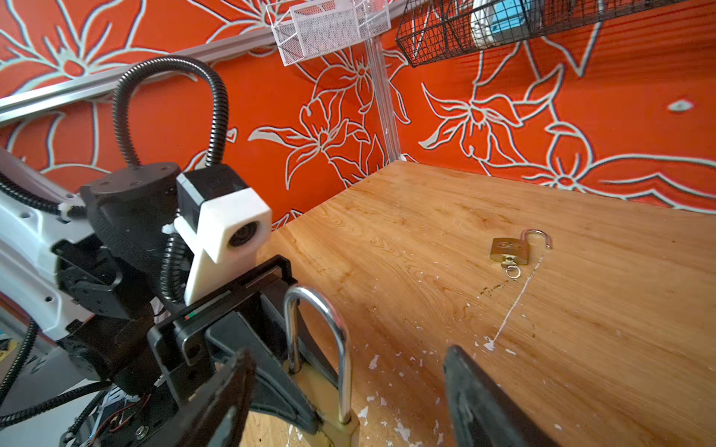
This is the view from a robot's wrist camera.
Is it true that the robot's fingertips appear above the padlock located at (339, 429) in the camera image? yes
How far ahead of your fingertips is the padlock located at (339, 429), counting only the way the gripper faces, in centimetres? 0.9
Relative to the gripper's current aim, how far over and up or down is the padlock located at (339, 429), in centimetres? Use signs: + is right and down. [-0.4, 6.6]
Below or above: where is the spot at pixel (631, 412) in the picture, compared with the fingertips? below
